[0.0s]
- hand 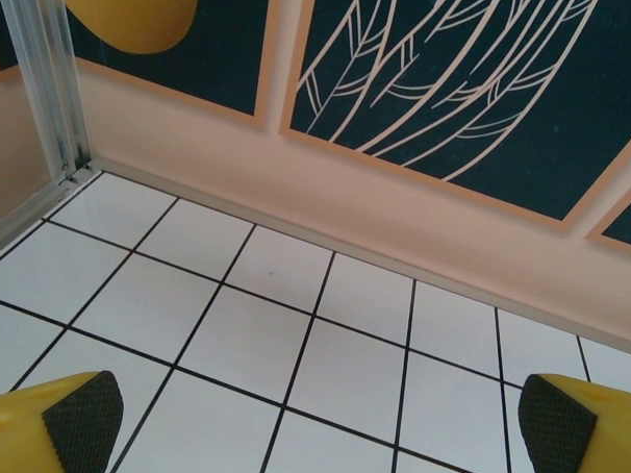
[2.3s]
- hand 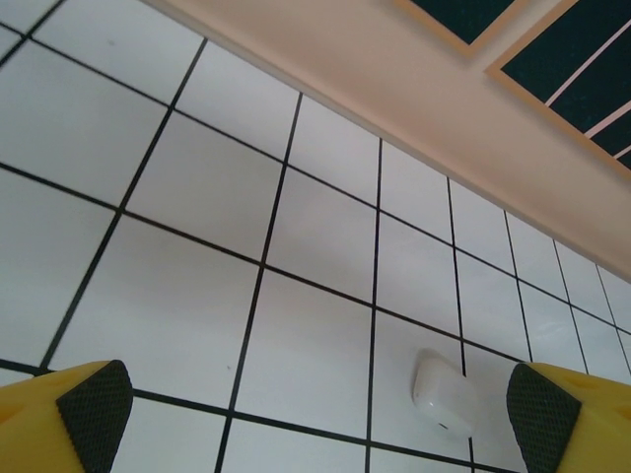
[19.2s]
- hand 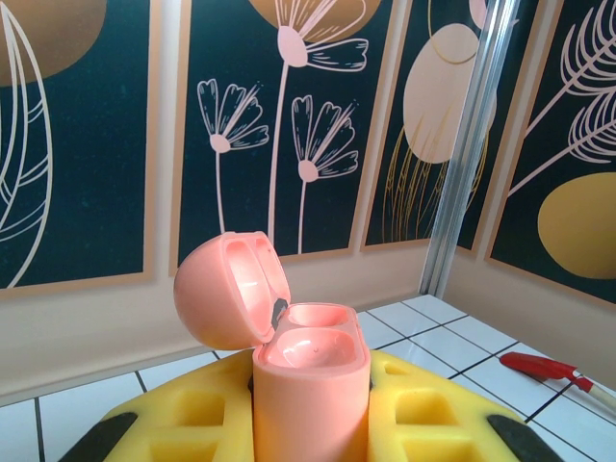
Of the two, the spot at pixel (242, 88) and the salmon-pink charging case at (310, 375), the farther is the spot at pixel (242, 88).
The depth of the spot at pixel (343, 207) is 0.65 meters.
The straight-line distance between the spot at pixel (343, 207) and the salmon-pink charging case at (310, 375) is 0.59 meters.
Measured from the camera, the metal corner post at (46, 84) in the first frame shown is 0.46 meters away.
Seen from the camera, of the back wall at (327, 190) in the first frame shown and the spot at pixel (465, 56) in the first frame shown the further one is the back wall at (327, 190) in the first frame shown.
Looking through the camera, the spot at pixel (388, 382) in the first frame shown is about 0.38 meters away.
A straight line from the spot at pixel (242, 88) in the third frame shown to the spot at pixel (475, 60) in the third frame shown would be 0.51 meters long.
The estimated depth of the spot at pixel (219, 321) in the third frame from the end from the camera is 0.39 meters.
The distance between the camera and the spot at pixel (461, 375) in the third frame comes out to 0.55 meters.
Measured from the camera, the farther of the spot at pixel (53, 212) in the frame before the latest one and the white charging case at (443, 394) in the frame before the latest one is the white charging case at (443, 394) in the frame before the latest one.
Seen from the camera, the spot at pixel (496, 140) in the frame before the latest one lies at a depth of 0.46 meters.
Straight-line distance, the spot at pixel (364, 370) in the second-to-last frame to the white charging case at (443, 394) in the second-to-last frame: 0.06 meters.
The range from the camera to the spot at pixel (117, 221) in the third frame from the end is 0.45 meters.
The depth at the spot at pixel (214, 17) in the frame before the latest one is 0.37 meters.
